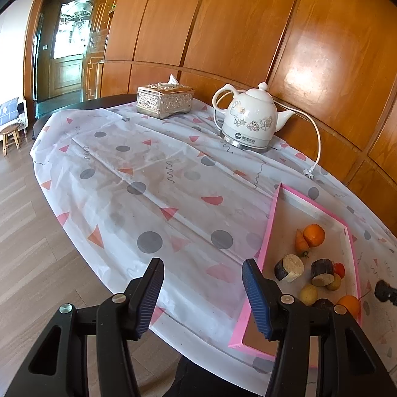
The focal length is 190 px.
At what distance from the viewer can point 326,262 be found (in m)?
0.206

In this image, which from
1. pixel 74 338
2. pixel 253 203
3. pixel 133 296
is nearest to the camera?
pixel 74 338

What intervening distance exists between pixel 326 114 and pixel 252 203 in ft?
1.388

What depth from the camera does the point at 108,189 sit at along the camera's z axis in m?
0.269

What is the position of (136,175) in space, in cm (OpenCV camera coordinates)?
(-10.6, -4.1, 31.0)

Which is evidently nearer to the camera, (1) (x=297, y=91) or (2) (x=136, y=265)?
(2) (x=136, y=265)

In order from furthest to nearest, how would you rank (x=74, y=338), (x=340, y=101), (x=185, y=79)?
(x=185, y=79), (x=340, y=101), (x=74, y=338)

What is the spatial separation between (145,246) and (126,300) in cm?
14.8

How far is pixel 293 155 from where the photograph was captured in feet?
1.761

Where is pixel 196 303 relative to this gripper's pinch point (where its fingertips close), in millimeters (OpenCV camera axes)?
(-6, 66, 50)

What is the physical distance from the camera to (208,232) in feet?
0.821

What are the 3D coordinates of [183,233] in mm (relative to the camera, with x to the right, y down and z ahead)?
(-20, 45, 240)

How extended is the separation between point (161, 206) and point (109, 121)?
37.7cm

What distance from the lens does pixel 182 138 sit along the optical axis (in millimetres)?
463

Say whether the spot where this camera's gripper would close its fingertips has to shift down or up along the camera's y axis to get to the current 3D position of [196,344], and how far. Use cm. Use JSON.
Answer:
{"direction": "down", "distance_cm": 10.7}

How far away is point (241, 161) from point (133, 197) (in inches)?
10.19

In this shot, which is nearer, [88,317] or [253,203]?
[88,317]

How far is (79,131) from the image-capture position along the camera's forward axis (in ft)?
1.318

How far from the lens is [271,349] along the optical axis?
0.140m

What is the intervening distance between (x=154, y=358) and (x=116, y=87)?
1429mm

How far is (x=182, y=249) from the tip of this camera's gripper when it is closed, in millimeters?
98

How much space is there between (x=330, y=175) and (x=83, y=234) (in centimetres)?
65.1

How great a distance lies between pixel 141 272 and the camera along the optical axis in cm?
19.8

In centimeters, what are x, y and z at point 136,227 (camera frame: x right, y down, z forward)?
(-8.1, 3.6, 23.1)

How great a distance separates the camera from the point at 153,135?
1.465 feet

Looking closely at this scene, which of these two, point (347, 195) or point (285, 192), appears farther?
point (347, 195)

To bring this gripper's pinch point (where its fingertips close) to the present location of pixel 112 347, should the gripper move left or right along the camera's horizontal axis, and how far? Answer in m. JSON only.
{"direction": "left", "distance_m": 0.032}
